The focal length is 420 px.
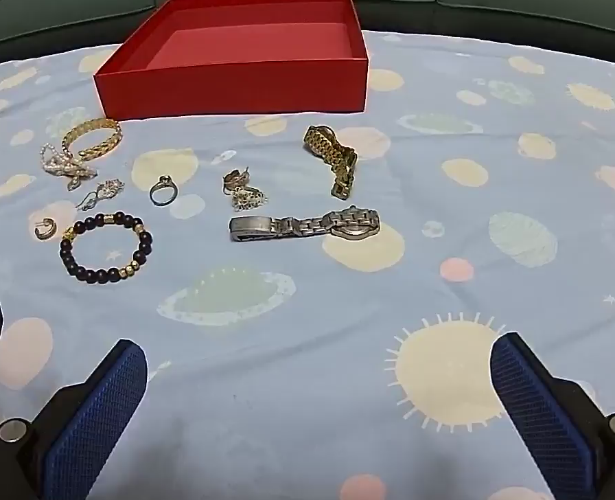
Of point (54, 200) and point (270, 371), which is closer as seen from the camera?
point (270, 371)

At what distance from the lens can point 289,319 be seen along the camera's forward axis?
21.5cm

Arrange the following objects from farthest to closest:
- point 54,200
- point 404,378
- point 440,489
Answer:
point 54,200 > point 404,378 > point 440,489

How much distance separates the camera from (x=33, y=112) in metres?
0.381

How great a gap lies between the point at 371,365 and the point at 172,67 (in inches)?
10.76

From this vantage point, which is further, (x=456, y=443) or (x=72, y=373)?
(x=72, y=373)

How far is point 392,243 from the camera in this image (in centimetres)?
24.7

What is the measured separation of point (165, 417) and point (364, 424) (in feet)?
0.298

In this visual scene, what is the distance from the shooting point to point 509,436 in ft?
0.544

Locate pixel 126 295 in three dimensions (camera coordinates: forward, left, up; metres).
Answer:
(0.226, 0.103, -0.027)

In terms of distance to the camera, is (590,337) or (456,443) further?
(590,337)

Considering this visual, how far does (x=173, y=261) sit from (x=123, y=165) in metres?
0.117

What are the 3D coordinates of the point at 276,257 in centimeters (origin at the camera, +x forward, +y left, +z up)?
(24.3, 1.8, -0.5)

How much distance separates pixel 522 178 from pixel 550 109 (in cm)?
13.6

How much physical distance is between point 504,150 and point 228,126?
227mm

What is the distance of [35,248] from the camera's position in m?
0.250

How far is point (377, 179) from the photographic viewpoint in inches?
11.26

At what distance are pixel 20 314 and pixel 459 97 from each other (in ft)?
1.310

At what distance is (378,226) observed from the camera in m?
0.252

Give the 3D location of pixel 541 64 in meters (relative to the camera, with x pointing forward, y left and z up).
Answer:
(0.428, -0.290, 0.224)

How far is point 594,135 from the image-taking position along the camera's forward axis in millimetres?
324

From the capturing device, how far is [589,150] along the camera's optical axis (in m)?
0.309

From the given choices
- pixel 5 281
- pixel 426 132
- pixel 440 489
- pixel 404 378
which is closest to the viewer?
pixel 440 489
